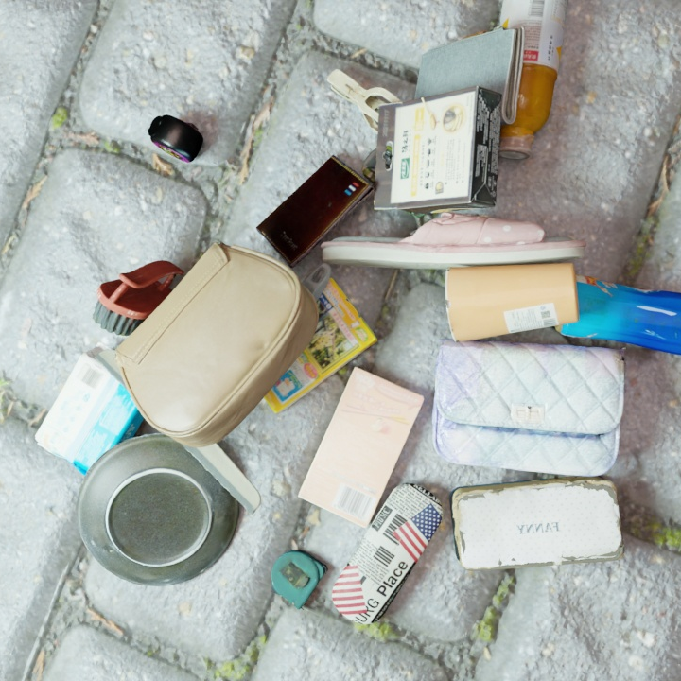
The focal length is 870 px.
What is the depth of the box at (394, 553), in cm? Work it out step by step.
Edge pixels: (426, 489), (346, 618)
Actual size ≈ 16.5 cm
Size in the image = √((426 − 346)² + (618 − 489)²) = 152 px
Depth = focal length × actual size / size in the image = 870 × 16.5 / 152 = 94.4 cm
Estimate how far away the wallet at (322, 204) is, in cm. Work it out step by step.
Edge pixels: (273, 249), (356, 171)
Actual size ≈ 12.4 cm
Size in the image = √((356 − 273)² + (249 − 171)²) = 114 px
Depth = focal length × actual size / size in the image = 870 × 12.4 / 114 = 94.6 cm
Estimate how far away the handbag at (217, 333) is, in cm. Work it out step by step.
Edge pixels: (289, 267), (145, 421)
Actual size ≈ 21.1 cm
Size in the image = √((289 − 145)² + (421 − 267)²) = 211 px
Depth = focal length × actual size / size in the image = 870 × 21.1 / 211 = 87.0 cm
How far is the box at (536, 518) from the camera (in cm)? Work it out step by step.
Edge pixels: (453, 531), (620, 515)
Actual size ≈ 17.6 cm
Size in the image = √((620 − 453)² + (531 − 515)²) = 168 px
Depth = focal length × actual size / size in the image = 870 × 17.6 / 168 = 91.1 cm
